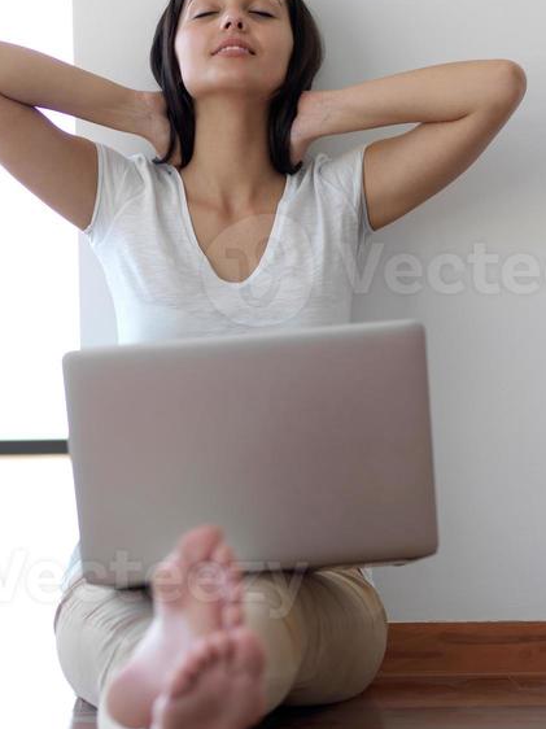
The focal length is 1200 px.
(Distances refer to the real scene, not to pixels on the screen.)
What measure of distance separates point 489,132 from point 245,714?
3.32 feet

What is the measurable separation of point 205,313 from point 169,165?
0.90ft

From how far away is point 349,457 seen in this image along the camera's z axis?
1.32 metres

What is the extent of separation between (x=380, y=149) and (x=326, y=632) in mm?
740

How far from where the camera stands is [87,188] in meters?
1.82

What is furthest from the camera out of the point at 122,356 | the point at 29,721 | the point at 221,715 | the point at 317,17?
the point at 317,17

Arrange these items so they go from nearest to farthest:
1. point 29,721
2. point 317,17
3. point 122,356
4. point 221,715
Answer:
point 221,715, point 122,356, point 29,721, point 317,17

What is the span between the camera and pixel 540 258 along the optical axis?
1964 mm

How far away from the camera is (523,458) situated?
6.47ft

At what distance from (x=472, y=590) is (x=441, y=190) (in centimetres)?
64

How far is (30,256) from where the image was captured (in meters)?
5.85

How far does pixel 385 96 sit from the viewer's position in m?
1.78

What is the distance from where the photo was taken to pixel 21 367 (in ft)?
19.6

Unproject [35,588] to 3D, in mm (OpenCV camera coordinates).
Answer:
(-529, 498, 2678)

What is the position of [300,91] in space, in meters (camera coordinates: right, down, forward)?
(0.04, -0.43, 1.89)

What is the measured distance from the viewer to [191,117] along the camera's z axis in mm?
1891

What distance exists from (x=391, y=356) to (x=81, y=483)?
1.26 feet

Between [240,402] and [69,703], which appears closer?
[240,402]

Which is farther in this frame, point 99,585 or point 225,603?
point 99,585

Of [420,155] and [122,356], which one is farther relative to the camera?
[420,155]

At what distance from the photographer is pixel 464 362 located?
6.45 feet

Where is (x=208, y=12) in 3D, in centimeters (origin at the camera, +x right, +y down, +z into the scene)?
(-10, -54, 181)

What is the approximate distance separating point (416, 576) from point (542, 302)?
0.48m
